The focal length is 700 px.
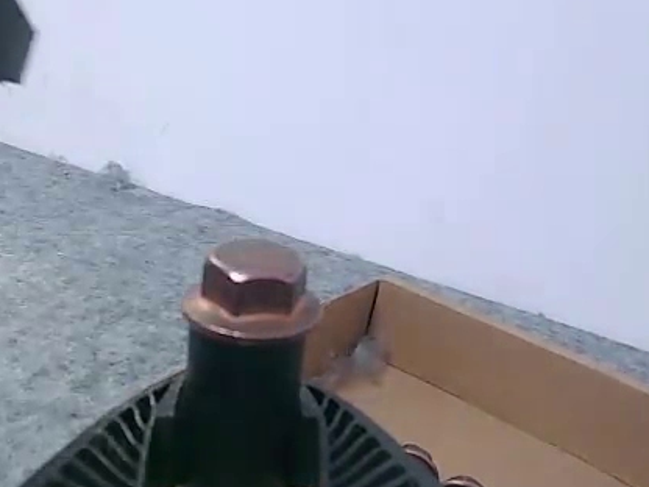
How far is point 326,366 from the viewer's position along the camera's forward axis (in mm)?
326

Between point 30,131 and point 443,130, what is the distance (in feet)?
1.170

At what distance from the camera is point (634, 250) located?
412 mm

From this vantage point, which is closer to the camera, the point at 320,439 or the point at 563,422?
the point at 320,439

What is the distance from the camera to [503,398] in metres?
0.313

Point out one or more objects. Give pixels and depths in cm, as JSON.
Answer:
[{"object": "black sleeve", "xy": [237, 420], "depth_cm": 10.9}, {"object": "copper bolt", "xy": [251, 286], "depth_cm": 10.5}]

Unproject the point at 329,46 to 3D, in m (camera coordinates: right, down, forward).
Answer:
(0.003, -0.127, 0.456)

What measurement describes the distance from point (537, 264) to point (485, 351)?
0.465ft

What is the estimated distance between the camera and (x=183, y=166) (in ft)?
1.735

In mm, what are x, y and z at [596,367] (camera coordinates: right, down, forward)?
(109, 50, 289)

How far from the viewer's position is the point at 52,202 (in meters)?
0.486

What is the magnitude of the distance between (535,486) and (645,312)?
7.22 inches

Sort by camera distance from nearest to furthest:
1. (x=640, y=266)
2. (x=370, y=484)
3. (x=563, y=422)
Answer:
(x=370, y=484) → (x=563, y=422) → (x=640, y=266)

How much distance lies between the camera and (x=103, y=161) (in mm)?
561

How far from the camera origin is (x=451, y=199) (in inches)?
17.65

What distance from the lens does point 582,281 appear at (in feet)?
1.405

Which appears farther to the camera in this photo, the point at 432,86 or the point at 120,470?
the point at 432,86

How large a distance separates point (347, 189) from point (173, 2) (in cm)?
18.3
